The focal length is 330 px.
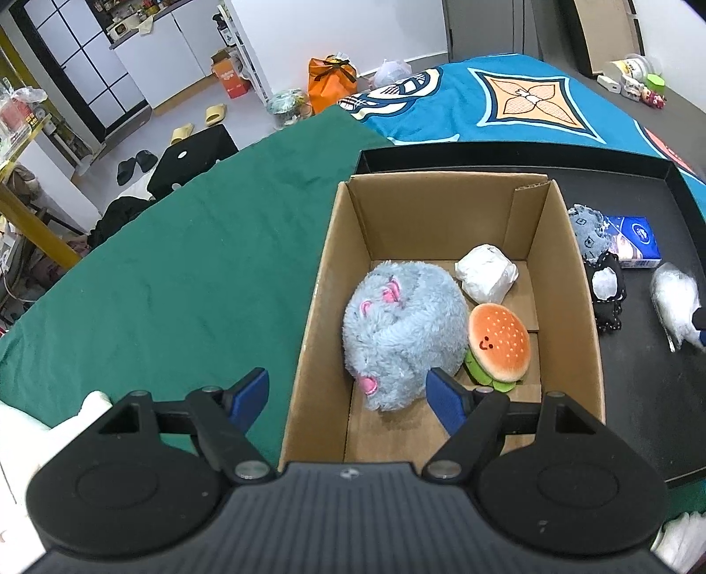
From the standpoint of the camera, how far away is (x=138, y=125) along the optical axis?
6.483ft

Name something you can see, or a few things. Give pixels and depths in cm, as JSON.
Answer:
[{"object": "teal patterned blanket", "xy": [507, 102], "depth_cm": 37.9}]

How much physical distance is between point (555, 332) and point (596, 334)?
0.057 meters

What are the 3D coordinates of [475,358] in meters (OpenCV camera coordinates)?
(0.084, 0.041, 0.200)

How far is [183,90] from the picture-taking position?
1.848 m

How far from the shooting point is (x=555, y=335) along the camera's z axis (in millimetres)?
181

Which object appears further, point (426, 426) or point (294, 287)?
point (294, 287)

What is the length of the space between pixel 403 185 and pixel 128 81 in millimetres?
3033

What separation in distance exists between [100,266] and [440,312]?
1.744ft

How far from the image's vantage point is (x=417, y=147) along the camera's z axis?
33.3 cm

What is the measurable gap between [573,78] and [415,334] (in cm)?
57.4

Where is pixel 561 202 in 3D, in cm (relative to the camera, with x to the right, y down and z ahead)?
(13.4, -5.8, 16.8)

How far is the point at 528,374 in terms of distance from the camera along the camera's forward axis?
0.210m

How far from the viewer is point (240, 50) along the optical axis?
1.121 m

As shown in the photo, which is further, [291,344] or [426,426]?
[291,344]

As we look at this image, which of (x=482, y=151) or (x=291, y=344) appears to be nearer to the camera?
(x=291, y=344)

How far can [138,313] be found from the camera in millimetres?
359

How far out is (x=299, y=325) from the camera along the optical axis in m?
0.293
